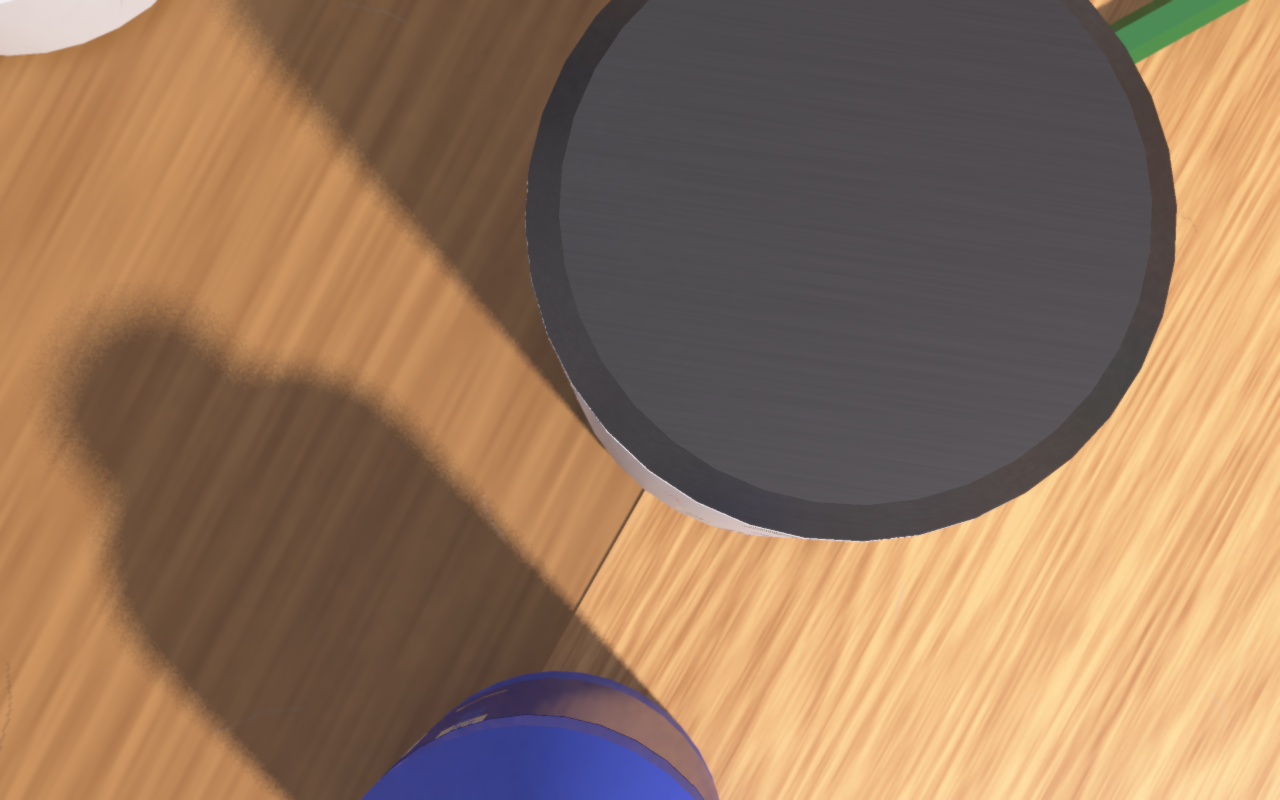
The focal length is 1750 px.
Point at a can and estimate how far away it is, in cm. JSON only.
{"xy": [849, 251], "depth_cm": 19.4}
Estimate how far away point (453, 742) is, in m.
0.22
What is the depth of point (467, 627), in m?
0.30
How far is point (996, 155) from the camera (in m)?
0.20
